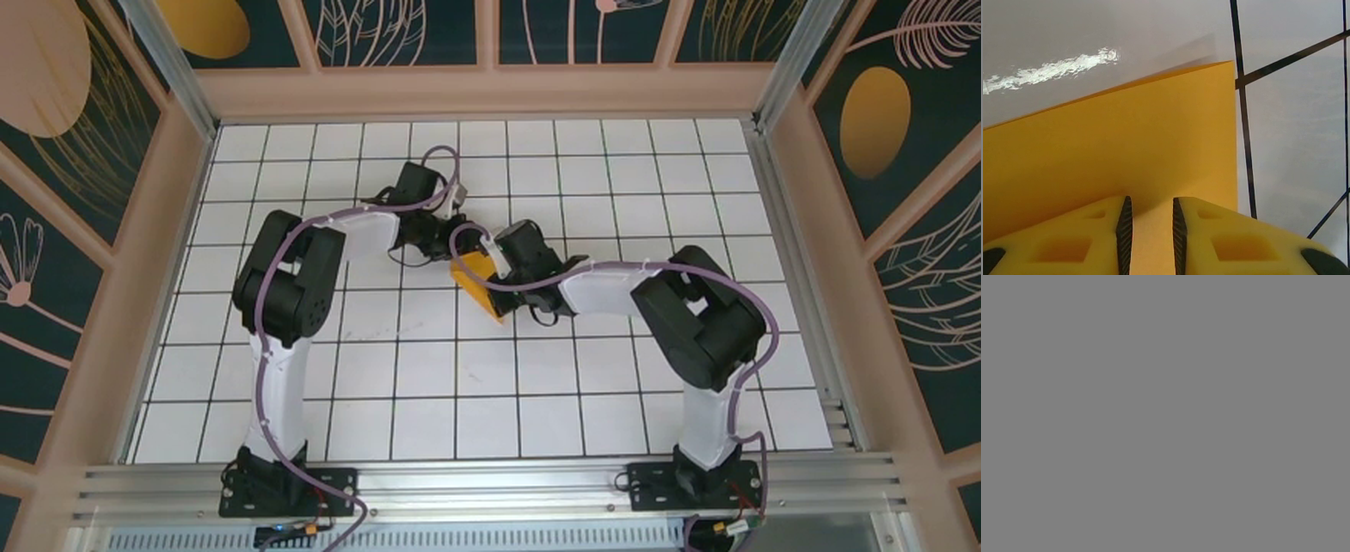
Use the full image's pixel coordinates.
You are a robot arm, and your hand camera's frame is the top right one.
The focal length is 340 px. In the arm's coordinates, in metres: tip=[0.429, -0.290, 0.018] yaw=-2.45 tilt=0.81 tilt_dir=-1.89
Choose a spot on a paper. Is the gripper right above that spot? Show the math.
Paper: at (1089, 147)
Where the gripper would land: (1142, 206)
Gap right in the image ≈ -0.017 m
Gap up in the image ≈ 0.020 m
Image right, in the arm's axes = (cos(yaw), sin(yaw)) = (cos(-2.45), sin(-2.45)) = (-0.770, -0.638)
Image up, in the arm's axes = (-sin(yaw), cos(yaw)) = (0.638, -0.770)
Move = gap right × image right + gap up × image up = -0.017 × (-0.770, -0.638) + 0.020 × (0.638, -0.770) = (0.026, -0.005) m
Goal = tip + move = (0.429, -0.290) + (0.026, -0.005) = (0.455, -0.295) m
Length of the move = √(0.026² + (-0.005)²) = 0.026 m
Lined up (within 0.02 m)? 0.026 ≥ 0.02, so no
